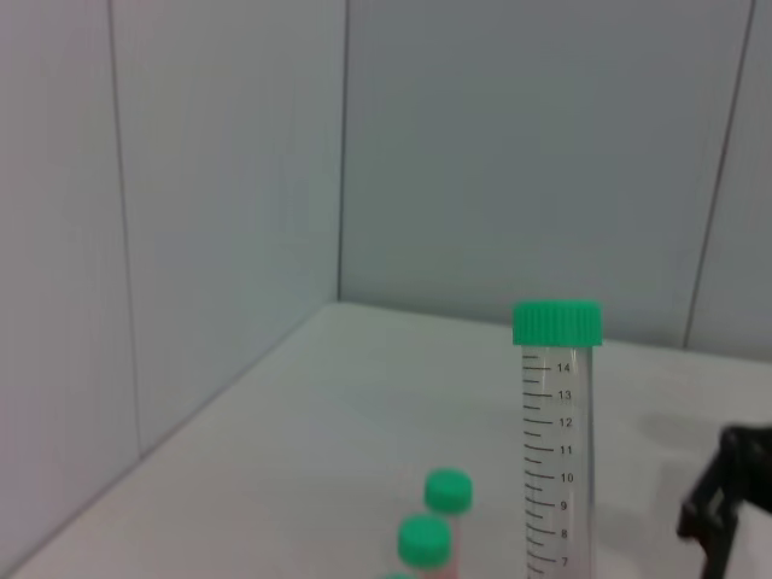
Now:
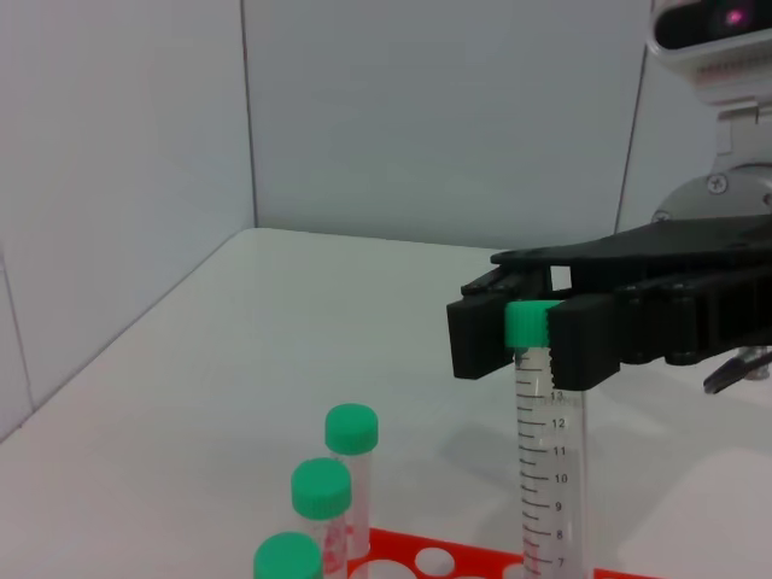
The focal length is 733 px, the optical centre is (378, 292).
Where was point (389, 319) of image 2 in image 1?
[464, 394]
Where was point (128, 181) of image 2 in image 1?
[237, 255]
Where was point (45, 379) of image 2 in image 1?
[154, 430]
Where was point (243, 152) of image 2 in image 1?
[332, 231]
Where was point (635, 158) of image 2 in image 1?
[708, 253]
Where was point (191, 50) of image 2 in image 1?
[297, 140]
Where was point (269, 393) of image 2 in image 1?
[353, 458]
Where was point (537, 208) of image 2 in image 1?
[610, 295]
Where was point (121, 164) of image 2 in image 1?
[233, 240]
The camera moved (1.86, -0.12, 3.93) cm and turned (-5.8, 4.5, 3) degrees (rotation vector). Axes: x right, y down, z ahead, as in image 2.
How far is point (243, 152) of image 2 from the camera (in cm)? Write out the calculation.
Match in image 1: (332, 231)
Lens distortion: small
Corrected for the turn = (332, 231) rotated by (5.8, -4.5, -3) degrees = (268, 159)
Parallax in x = 268 − 243 = 25 px
Pixels from centre = 268 − 378 = -110 px
Depth = (focal length × move right − pixels from centre × move ahead) / parallax = (733 × 1.86 − (-110) × 3.93) / 25 = (1363.38 − (-432.3)) / 25 = 1795.68 / 25 = 71.8 cm
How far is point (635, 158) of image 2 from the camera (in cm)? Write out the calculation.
Match in image 1: (708, 253)
Lens distortion: small
Corrected for the turn = (708, 253) rotated by (5.8, -4.5, -3) degrees = (640, 165)
Parallax in y = 165 − 158 = 7 px, too small to triangulate
Depth by eye ≈ 66.8 cm
